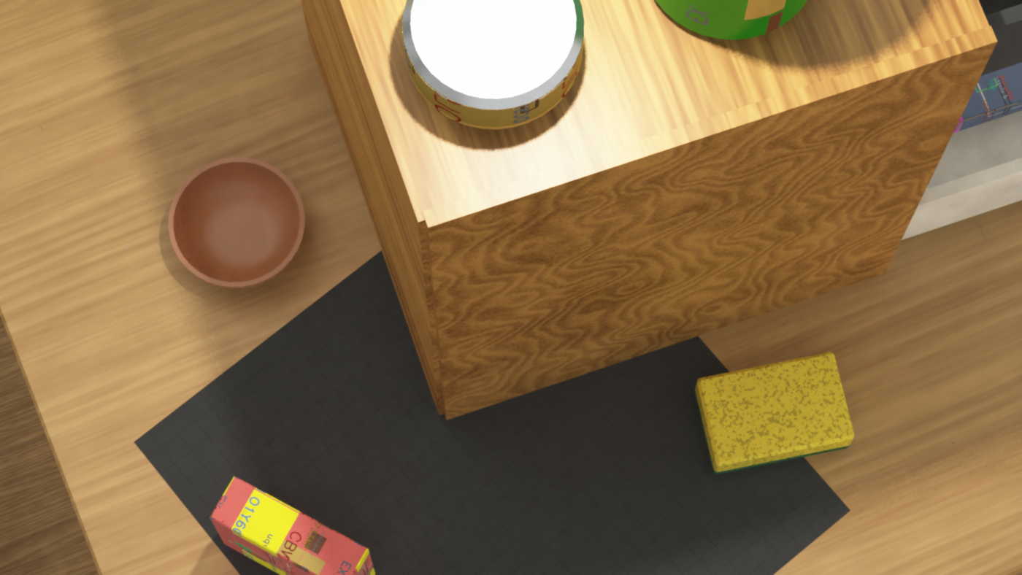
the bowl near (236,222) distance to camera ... 5.3 feet.
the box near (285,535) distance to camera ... 4.8 feet.
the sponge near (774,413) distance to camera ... 5.1 feet.
